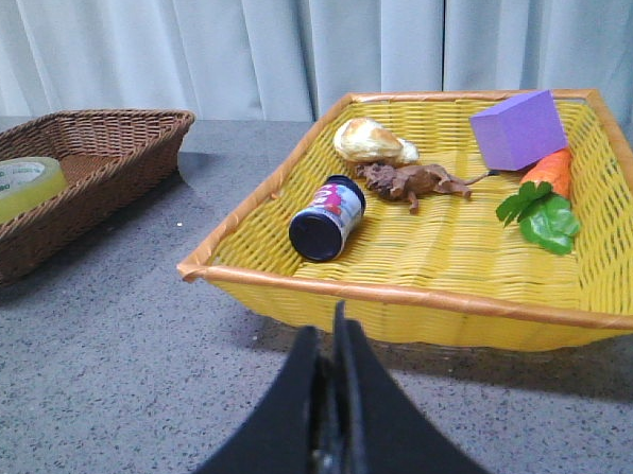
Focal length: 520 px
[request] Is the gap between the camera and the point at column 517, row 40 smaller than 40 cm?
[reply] Nope.
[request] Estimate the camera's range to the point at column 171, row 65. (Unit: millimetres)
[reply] Approximately 852 mm.
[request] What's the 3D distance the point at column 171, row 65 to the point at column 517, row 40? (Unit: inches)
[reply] Approximately 20.8 in.
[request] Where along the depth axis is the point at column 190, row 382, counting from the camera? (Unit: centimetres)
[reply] Approximately 34.8 cm.
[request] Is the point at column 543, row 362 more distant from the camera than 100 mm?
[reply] Yep.
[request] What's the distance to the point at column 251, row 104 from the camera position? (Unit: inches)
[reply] Approximately 32.9 in.
